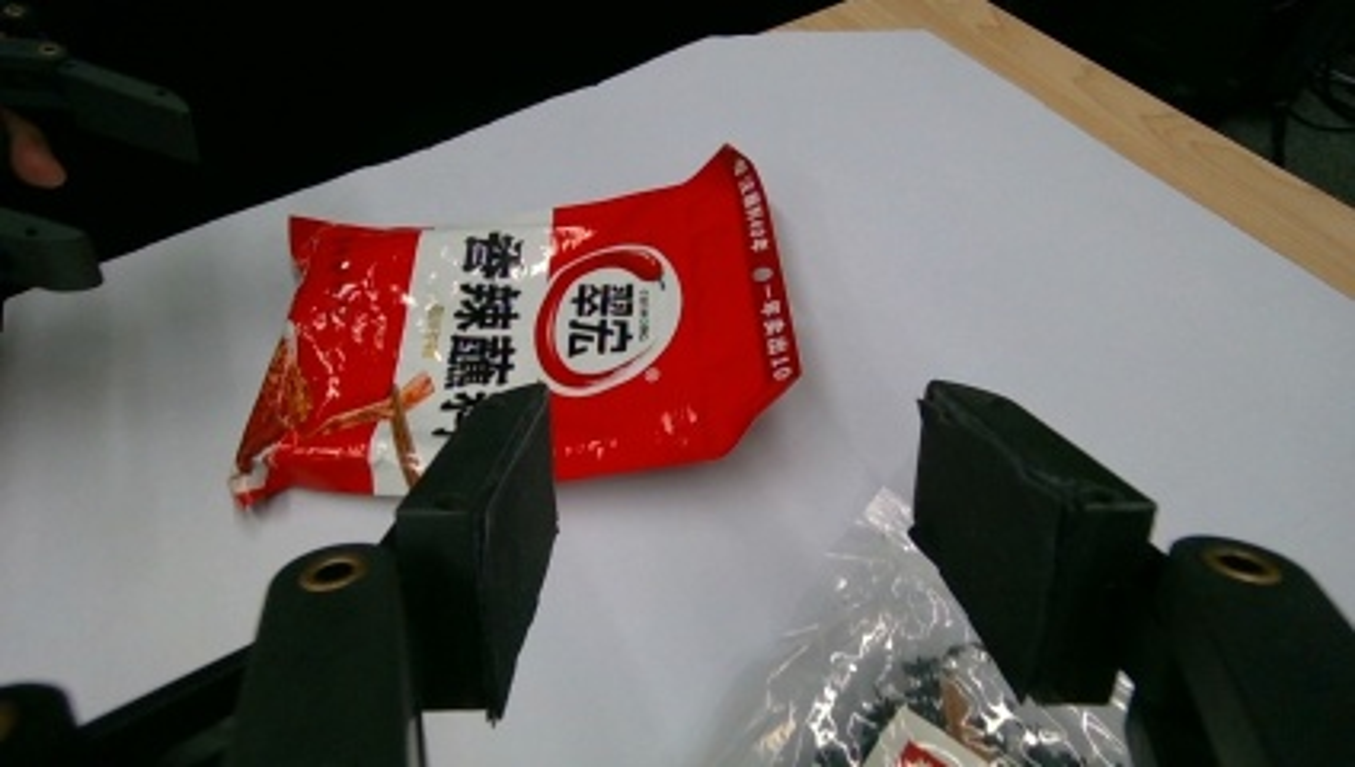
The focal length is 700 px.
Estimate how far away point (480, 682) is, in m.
0.071
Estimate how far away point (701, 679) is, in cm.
21.2
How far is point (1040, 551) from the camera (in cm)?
7.2
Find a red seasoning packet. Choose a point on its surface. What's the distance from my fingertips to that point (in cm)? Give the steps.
Where the fingertips would meet: at (731, 424), depth ≈ 11.2 cm
Red seasoning packet: at (615, 298), depth ≈ 29.0 cm
Ahead = object depth - fingertip depth = 29.0 - 11.2 = 17.8 cm
Right of the fingertips ≈ -3.4 cm
Down from the fingertips ≈ -4.2 cm
Straight-line distance = √(ahead² + right² + down²) = √(17.8² + (-3.4)² + (-4.2)²) = 18.6 cm
